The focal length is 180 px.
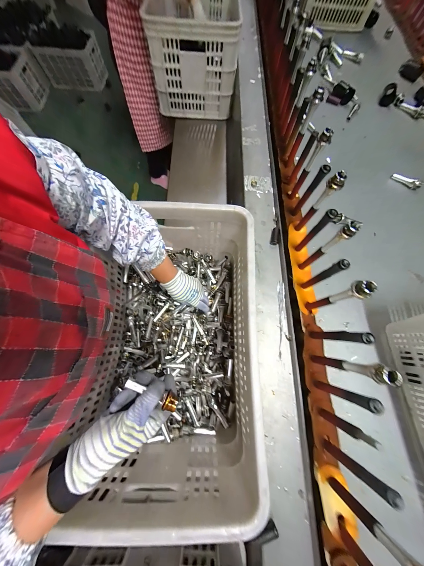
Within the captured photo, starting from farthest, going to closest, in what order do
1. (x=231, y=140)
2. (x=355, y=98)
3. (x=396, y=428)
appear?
1. (x=231, y=140)
2. (x=355, y=98)
3. (x=396, y=428)

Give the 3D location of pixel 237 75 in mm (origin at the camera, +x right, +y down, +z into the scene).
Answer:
(111, -892, 778)

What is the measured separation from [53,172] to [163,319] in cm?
36.4

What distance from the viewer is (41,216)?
0.641 ft

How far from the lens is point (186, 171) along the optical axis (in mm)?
1188

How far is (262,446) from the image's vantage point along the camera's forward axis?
27.5 centimetres

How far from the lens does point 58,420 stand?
0.643 feet

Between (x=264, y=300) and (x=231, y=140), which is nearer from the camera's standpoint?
(x=264, y=300)

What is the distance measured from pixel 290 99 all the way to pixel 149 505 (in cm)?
98.0

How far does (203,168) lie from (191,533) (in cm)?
134.9

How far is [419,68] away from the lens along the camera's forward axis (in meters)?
0.783

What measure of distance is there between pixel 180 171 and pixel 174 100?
37.5 centimetres

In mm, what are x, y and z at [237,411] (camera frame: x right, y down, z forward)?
(62, 308, 434)

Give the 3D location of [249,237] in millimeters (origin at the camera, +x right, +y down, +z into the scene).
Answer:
(76, -92, 371)

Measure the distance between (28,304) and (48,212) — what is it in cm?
11.1

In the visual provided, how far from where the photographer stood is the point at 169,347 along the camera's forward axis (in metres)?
0.488

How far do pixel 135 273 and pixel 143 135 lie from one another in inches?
41.93

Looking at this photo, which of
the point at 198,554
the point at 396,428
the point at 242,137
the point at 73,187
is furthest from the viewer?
the point at 242,137

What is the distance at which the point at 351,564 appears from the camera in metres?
0.293

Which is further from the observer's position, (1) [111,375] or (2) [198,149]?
(2) [198,149]

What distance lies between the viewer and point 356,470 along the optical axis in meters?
0.271

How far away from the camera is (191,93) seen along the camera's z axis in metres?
0.838

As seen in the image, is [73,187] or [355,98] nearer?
[73,187]
